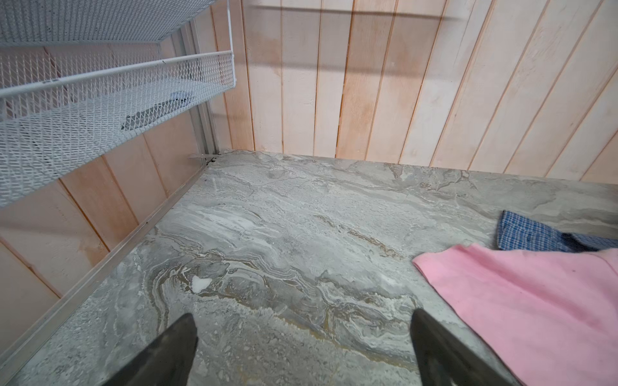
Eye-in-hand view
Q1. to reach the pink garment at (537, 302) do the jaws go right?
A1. yes

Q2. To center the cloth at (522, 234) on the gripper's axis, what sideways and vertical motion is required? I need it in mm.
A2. Go 287 mm right and 78 mm down.

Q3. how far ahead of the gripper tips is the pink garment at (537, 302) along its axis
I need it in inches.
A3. The pink garment at (537, 302) is 3.0 in ahead.

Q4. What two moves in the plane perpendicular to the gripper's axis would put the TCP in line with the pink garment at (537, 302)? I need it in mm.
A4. You'd move 222 mm right and 85 mm down.

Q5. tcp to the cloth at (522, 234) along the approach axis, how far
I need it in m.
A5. 0.166 m from the fingertips.

